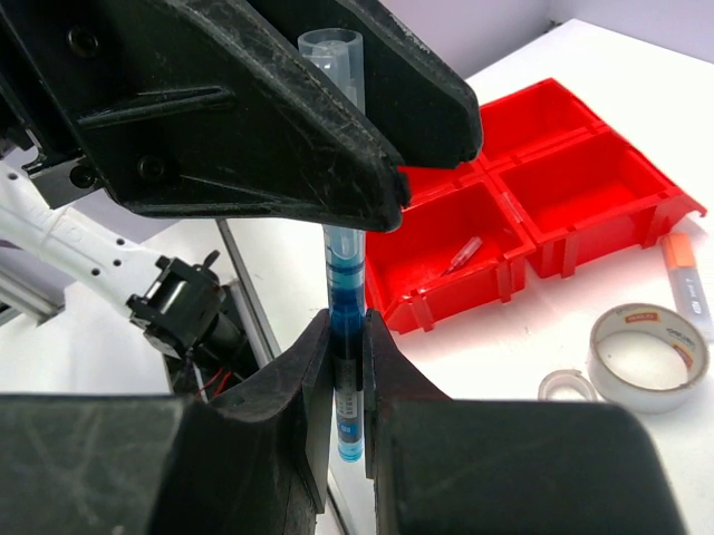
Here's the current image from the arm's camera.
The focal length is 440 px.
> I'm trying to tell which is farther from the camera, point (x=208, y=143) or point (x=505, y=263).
point (x=505, y=263)
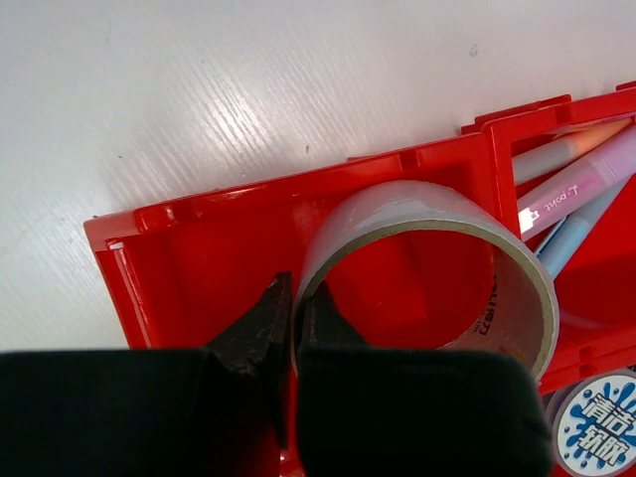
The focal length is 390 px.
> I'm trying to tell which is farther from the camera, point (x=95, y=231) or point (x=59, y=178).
point (x=59, y=178)
